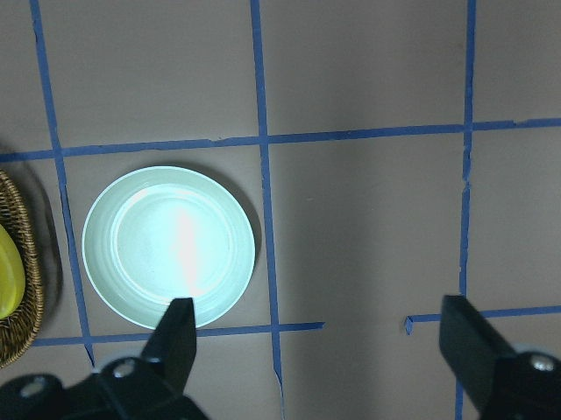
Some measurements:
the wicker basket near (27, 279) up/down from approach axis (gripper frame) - Down: 10.9 centimetres.
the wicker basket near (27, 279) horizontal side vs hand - Left.
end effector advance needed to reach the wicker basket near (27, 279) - 29.5 centimetres.
